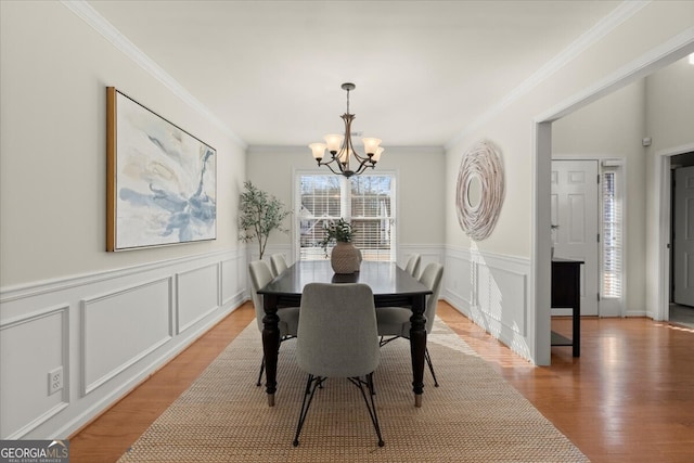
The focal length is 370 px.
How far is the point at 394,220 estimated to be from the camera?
6082 millimetres

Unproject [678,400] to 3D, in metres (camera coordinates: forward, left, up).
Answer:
(2.54, -2.25, -1.15)

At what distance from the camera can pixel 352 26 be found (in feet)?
7.93

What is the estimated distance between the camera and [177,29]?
2.46m

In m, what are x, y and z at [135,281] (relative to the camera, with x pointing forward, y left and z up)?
(2.75, 1.56, -0.37)

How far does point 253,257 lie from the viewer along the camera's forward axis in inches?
233

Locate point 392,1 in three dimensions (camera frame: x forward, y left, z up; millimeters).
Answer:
(2170, -261, 1334)

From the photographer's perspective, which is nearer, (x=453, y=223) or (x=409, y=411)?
(x=409, y=411)

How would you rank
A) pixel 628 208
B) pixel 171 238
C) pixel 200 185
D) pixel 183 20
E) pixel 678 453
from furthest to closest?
pixel 628 208
pixel 200 185
pixel 171 238
pixel 183 20
pixel 678 453

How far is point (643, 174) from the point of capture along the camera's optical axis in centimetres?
480

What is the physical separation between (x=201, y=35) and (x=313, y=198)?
3.67 metres

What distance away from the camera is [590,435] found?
2.12 metres

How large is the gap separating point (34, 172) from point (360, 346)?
6.15 ft

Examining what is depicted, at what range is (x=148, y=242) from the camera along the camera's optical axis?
2871 mm

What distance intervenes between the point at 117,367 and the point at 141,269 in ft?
2.29

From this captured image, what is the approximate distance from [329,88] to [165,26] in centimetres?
145

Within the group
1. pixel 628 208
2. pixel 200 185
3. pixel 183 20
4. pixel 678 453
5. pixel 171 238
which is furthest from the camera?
pixel 628 208

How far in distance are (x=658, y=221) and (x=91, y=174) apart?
5.94 meters

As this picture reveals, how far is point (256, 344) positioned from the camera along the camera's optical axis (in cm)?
371

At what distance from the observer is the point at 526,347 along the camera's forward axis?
131 inches

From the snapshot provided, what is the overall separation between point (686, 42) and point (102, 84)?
10.8 feet

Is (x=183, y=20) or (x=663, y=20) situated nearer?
(x=663, y=20)

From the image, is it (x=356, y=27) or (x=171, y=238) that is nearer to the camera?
(x=356, y=27)
